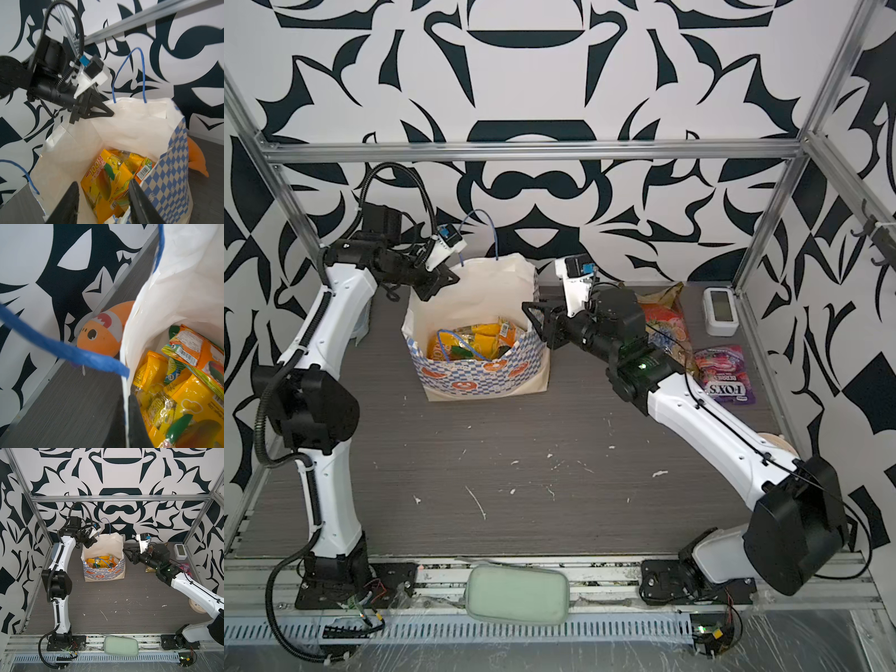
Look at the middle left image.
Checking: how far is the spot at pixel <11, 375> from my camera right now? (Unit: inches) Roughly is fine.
~13 inches

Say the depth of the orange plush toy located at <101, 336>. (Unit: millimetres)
~274 millimetres

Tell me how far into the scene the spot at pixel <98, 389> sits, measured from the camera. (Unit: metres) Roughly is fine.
~0.34 metres

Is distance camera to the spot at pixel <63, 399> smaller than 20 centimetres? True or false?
false

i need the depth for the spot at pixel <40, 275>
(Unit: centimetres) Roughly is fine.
~27 centimetres

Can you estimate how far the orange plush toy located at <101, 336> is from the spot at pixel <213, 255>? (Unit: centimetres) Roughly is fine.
~22 centimetres

